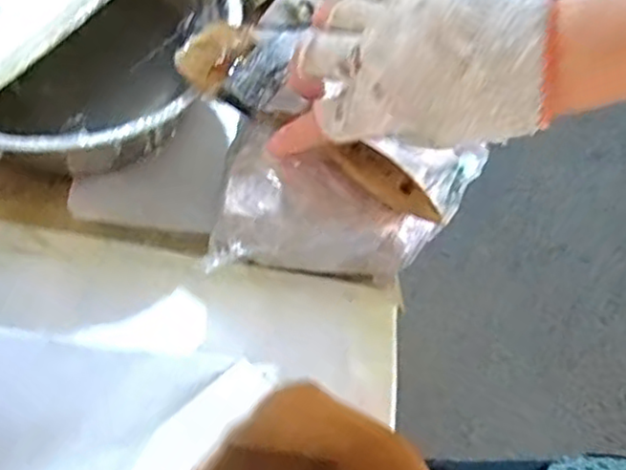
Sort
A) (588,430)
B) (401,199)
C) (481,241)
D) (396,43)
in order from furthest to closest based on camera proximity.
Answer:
(481,241) > (588,430) > (401,199) > (396,43)

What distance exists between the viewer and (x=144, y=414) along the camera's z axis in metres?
0.354

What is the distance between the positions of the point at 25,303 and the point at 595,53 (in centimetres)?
33.6

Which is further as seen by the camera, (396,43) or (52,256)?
(52,256)

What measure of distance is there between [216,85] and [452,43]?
0.456 ft

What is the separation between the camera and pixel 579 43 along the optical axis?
341 mm

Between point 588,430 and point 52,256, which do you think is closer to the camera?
point 52,256

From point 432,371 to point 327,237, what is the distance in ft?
2.645

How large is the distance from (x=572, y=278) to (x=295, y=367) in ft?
3.405

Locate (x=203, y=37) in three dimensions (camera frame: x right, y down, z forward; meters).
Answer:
(-0.070, -0.120, 0.426)

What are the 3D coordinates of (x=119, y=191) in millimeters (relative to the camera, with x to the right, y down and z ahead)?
(-134, -29, 457)

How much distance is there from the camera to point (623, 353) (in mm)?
1260

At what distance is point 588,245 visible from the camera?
4.461ft

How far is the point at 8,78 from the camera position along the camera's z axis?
1.304 feet

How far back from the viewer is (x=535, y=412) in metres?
1.162

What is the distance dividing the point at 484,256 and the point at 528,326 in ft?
0.479

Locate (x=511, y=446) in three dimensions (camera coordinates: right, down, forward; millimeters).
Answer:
(313, 344, 1113)

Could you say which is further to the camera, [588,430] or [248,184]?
[588,430]

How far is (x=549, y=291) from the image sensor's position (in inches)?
51.25

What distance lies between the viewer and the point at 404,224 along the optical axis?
42.0cm

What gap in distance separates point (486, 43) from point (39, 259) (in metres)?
0.288

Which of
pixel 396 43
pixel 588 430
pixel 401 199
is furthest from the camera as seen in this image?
pixel 588 430

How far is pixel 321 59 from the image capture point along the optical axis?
14.28 inches
